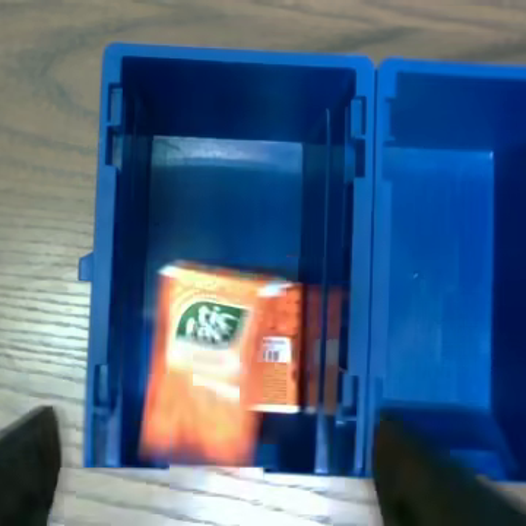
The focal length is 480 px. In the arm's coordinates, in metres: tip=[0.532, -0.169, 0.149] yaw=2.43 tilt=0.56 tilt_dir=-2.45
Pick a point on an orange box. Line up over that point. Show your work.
Orange box: at (219, 371)
Spot straight below the gripper: (195, 368)
Gap right in the picture: about 0.011 m
Gap up in the picture: about -0.001 m
Picture right, in the arm's axes = (cos(yaw), sin(yaw)) = (cos(2.43), sin(2.43)) = (-0.757, 0.653)
Picture up, in the arm's axes = (-sin(yaw), cos(yaw)) = (-0.653, -0.757)
Move = gap right * picture right + gap up * picture up = 0.011 * (-0.757, 0.653) + (-0.001) * (-0.653, -0.757) = (-0.008, 0.008) m
Target = tip + move = (0.532, -0.169) + (-0.008, 0.008) = (0.524, -0.161) m
Distance to move = sqrt((-0.008)^2 + 0.008^2) = 0.011 m
Lined up before the move (within 0.02 m)? 0.011 < 0.02, so yes
